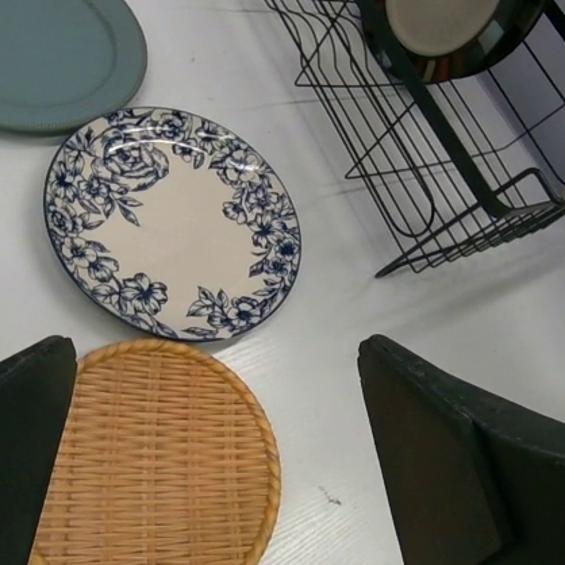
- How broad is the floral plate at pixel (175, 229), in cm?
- 21 cm
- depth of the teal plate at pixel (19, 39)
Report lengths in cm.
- 45 cm
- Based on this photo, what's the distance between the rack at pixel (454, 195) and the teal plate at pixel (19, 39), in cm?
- 49 cm
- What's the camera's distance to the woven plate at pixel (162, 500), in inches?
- 13 in
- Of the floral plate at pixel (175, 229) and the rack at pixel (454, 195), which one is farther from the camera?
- The rack
